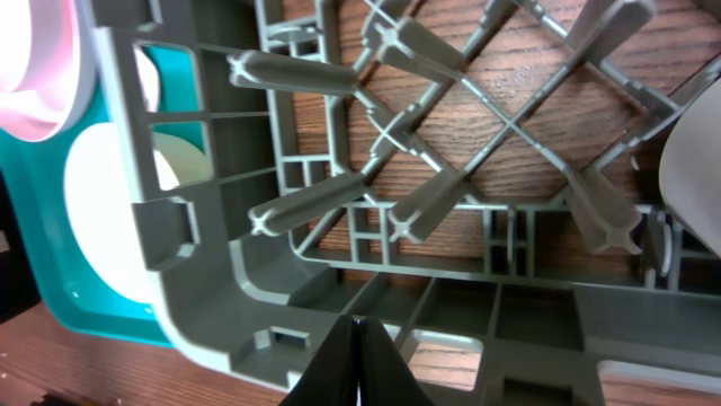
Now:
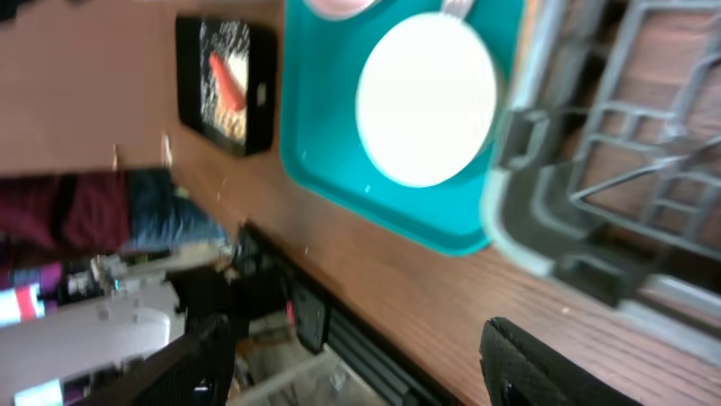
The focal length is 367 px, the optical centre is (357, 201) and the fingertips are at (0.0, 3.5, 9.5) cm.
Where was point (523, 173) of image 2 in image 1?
[188, 262]
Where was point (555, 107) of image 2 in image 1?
[206, 181]
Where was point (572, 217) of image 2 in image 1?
[294, 275]
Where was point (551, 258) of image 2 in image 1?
[225, 352]
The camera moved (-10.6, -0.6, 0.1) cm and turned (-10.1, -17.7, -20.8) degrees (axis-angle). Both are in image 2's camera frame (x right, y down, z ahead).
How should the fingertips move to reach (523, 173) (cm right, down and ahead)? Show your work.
Match in image 1: (188, 262)
Lens distortion: small
With the camera's turn undone = (188, 262) rotated by (10.1, 17.7, 20.8) degrees = (312, 156)
Disparity in x = 312 - 523 = -211 px
Pixels from centre = 312 - 357 = -45 px
Depth = (focal length · move right - pixels from centre · move ahead) / disparity = (367 · (-10.6) - (-45) · 0.1) / (-211) = (-3890.2 - (-4.5)) / (-211) = -3885.7 / (-211) = 18.4 cm
Right of the camera = (x - centre x) · depth / focal length = (523 - 357) · 18.4 / 367 = 8.3 cm
Down from the camera = (y - centre y) · depth / focal length = (173 - 201) · 18.4 / 367 = -1.4 cm
From the fingertips = (right, down, depth) - fingertips = (8.3, -1.4, 18.4) - (0.0, 3.5, 9.5) = (8.3, -4.9, 8.9) cm
Would the fingertips close on that exact spot? no
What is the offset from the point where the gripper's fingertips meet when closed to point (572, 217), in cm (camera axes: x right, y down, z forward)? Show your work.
Match in image 1: (294, 275)
Lens distortion: small
With the camera's turn undone = (294, 275) rotated by (10.1, 17.7, 20.8) degrees = (396, 204)
Disparity in x = 396 - 572 = -176 px
Pixels from centre = 396 - 357 = 39 px
Depth = (focal length · move right - pixels from centre · move ahead) / disparity = (367 · (-10.6) - 39 · 0.1) / (-176) = (-3890.2 - 3.9) / (-176) = -3894.1 / (-176) = 22.1 cm
Right of the camera ≈ 13.1 cm
Down from the camera ≈ 1.0 cm
From the fingertips = (right, down, depth) - fingertips = (13.1, 1.0, 22.1) - (0.0, 3.5, 9.5) = (13.1, -2.5, 12.6) cm
Would the fingertips close on that exact spot? no
